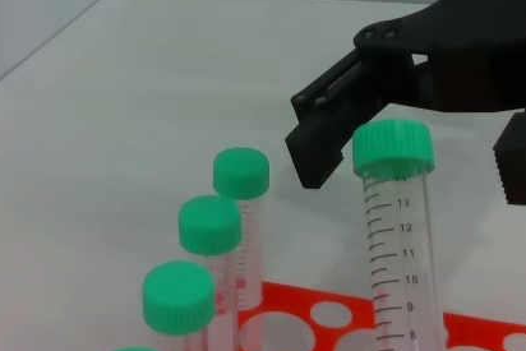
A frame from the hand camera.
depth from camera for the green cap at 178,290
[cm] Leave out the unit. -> 21.9
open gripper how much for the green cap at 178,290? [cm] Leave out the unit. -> 2.0
